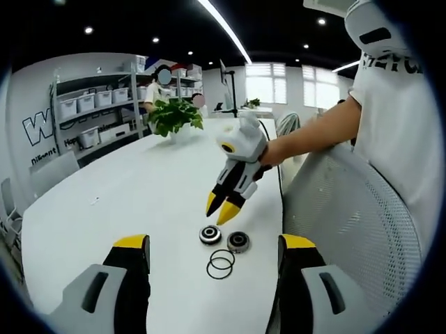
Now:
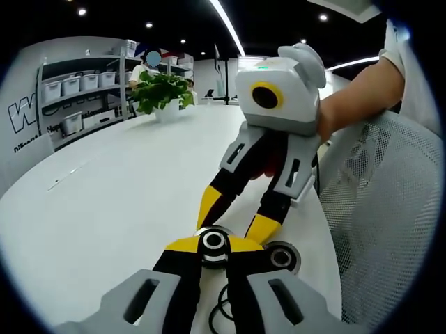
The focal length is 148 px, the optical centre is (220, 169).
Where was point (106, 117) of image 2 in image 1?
[121, 131]
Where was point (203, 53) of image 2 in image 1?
[210, 63]
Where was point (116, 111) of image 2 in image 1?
[131, 125]
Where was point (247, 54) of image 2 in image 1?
[253, 61]
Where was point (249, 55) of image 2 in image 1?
[255, 62]
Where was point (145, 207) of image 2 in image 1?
[173, 214]
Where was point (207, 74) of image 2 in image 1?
[216, 84]
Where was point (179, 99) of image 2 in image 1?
[190, 122]
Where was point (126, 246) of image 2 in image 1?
[164, 235]
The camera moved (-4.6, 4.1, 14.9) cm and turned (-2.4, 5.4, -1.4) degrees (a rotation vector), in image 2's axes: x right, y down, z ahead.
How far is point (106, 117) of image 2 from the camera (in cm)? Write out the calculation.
In image 1: (121, 131)
Lens distortion: too large to triangulate
Estimated depth ~ 173.2 cm
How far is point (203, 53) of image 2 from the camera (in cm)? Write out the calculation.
In image 1: (210, 63)
Lens distortion: too large to triangulate
Estimated depth ~ 421.0 cm
